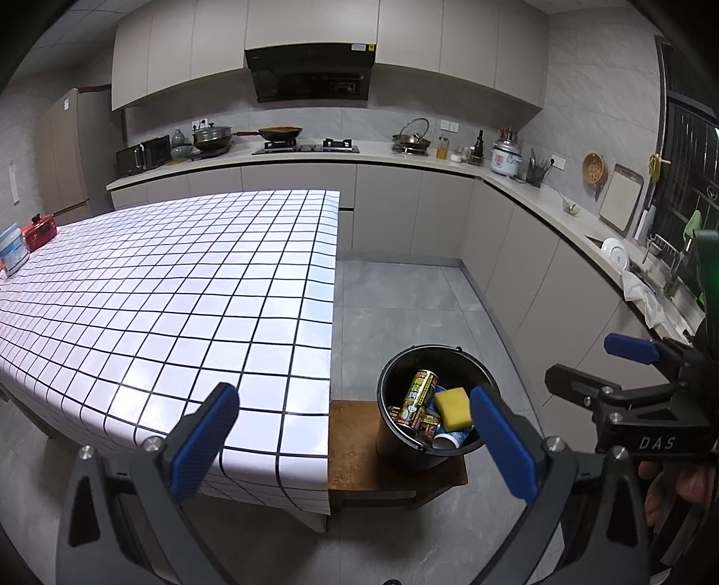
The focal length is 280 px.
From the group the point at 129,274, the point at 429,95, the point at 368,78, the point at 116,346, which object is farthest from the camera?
the point at 429,95

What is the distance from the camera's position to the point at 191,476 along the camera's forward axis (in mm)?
65

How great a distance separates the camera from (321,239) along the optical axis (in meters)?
0.459

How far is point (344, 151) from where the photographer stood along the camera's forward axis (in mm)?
1621

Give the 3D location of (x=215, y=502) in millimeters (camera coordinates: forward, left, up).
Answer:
(753, 513, -737)

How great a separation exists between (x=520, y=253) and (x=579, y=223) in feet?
1.295

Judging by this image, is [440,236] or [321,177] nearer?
[321,177]

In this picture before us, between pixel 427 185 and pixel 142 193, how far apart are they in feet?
7.065

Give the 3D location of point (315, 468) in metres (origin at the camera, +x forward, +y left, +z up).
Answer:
(0.176, 0.026, -0.118)

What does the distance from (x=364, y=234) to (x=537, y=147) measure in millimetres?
1625

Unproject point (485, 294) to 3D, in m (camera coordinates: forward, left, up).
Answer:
(1.663, -0.890, 0.082)

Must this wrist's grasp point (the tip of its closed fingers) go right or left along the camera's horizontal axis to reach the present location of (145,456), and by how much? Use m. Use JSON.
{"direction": "left", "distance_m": 0.063}

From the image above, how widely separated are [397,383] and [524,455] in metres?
0.518

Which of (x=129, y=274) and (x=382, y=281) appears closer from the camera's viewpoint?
(x=129, y=274)

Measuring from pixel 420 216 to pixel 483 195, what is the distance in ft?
1.576

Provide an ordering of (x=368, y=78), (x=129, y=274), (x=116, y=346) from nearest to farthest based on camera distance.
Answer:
(x=116, y=346)
(x=129, y=274)
(x=368, y=78)

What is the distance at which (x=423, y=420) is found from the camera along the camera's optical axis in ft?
1.712

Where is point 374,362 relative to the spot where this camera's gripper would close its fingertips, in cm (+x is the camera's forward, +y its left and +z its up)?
(122.5, -11.5, -23.8)

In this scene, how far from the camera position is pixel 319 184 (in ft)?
5.499

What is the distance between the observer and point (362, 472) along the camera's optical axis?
55.4cm

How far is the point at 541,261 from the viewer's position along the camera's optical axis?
3.553 ft

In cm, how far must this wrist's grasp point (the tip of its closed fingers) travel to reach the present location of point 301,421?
10.3

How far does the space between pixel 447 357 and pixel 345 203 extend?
1.483m

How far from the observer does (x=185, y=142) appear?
1729 mm

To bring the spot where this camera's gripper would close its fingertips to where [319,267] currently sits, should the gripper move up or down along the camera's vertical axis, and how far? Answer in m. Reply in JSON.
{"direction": "up", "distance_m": 0.092}

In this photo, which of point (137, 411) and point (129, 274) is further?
point (129, 274)

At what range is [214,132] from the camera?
158.2 centimetres
